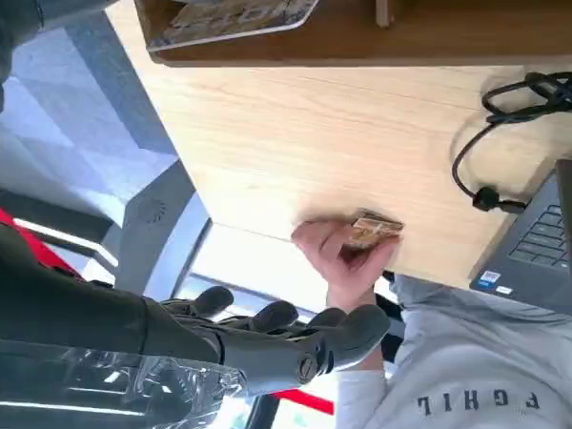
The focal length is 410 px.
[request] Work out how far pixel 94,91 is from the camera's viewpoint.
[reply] About 1.839 metres
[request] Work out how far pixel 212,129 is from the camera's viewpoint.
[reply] About 0.446 metres
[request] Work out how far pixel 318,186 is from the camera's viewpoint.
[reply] About 0.476 metres
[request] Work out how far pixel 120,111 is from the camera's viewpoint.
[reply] About 1.899 metres
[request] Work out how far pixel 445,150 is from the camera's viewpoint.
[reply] About 0.355 metres
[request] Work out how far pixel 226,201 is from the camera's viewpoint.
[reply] About 0.592 metres
